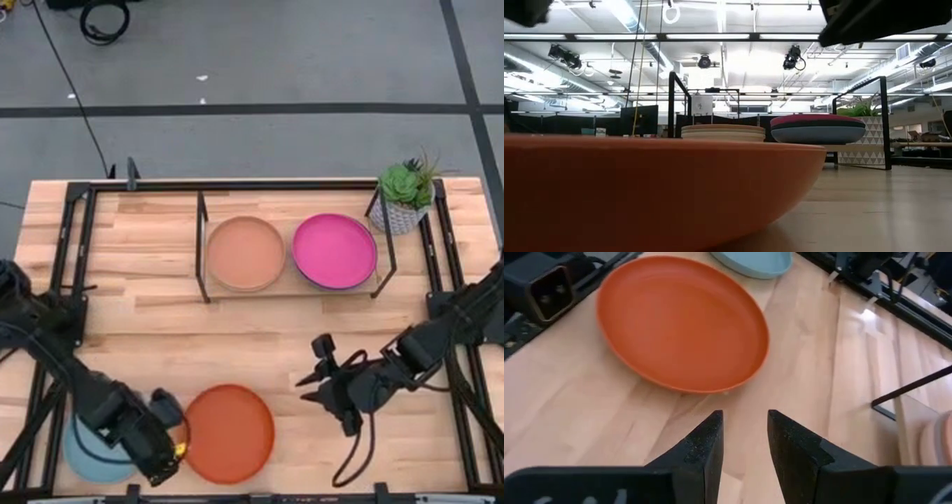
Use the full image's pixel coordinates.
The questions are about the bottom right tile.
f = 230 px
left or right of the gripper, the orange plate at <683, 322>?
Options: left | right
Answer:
left
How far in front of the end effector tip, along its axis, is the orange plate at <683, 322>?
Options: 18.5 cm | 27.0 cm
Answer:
18.5 cm
